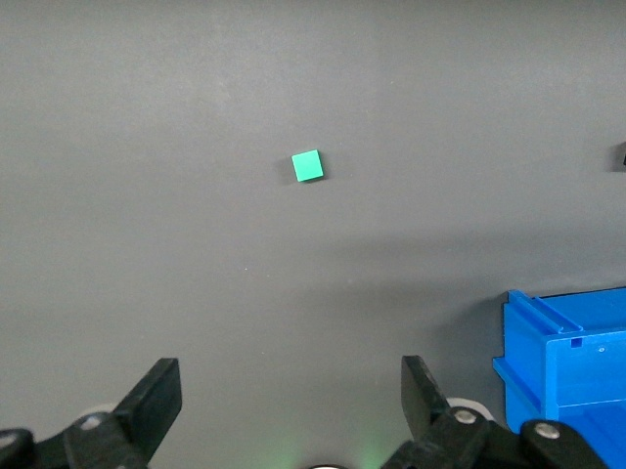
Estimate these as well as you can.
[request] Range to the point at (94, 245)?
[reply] 22.5 inches
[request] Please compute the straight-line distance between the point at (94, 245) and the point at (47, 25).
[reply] 11.9 inches
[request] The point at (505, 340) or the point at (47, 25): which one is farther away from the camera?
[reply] The point at (505, 340)
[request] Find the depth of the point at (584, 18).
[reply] 19.5 inches
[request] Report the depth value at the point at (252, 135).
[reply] 21.0 inches
